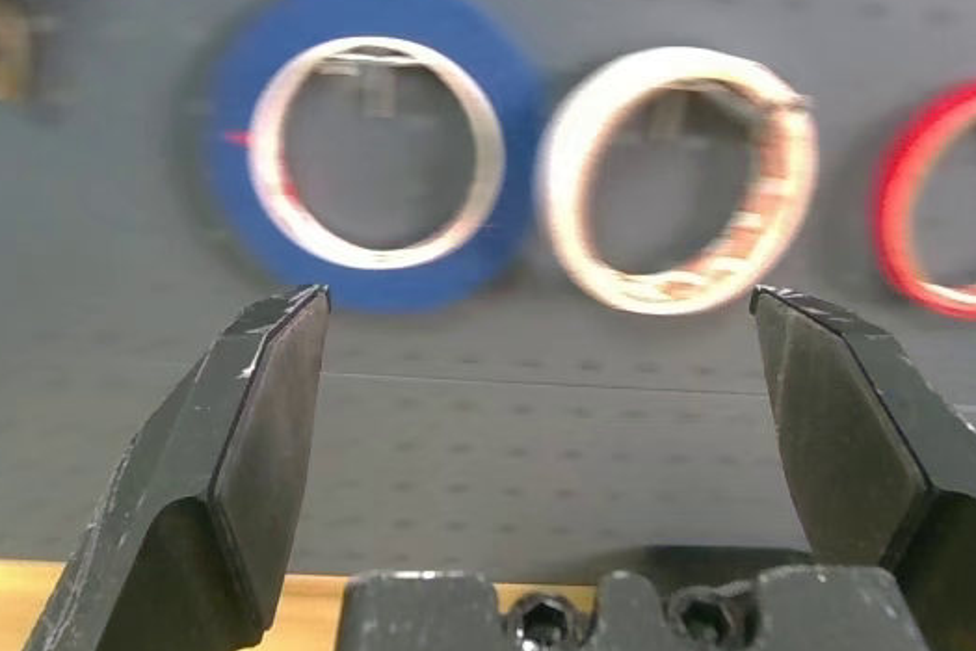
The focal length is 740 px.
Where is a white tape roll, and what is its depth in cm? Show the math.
Position in the image: (722, 274)
Endpoints: (639, 312), (708, 51)
Span in pixels = sqrt((708 - 639)**2 + (312 - 51)**2) = 270 px
Actual span ~ 7.9 cm
Depth = focal length * actual span / span in pixels = 740 * 7.9 / 270 = 21.7 cm
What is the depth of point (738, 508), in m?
0.294
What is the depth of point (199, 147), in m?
0.225
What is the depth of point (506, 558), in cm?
30.2
